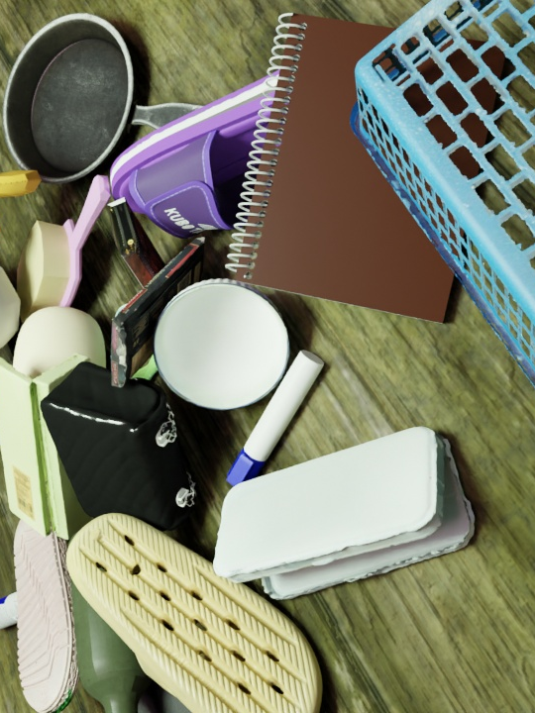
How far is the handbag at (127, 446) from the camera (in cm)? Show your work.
Edge pixels: (90, 362), (154, 527)
True span ≈ 16.5 cm
Span in pixels = √((154 − 90)² + (527 − 362)²) = 177 px
Focal length ≈ 910 px
Distance = focal length × true span ÷ span in pixels = 910 × 16.5 ÷ 177 = 84.8 cm
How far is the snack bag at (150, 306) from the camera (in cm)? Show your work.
Edge pixels: (201, 237), (111, 385)
True span ≈ 15.5 cm
Span in pixels = √((201 − 111)² + (385 − 237)²) = 173 px
Distance = focal length × true span ÷ span in pixels = 910 × 15.5 ÷ 173 = 81.5 cm
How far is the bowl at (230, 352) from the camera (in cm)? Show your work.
Edge pixels: (153, 344), (289, 344)
True span ≈ 12.0 cm
Span in pixels = 289 − 153 = 136 px
Distance = focal length × true span ÷ span in pixels = 910 × 12.0 ÷ 136 = 80.3 cm
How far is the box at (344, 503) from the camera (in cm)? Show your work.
Edge pixels: (212, 565), (461, 486)
True span ≈ 20.4 cm
Span in pixels = √((461 − 212)² + (565 − 486)²) = 261 px
Distance = focal length × true span ÷ span in pixels = 910 × 20.4 ÷ 261 = 71.1 cm
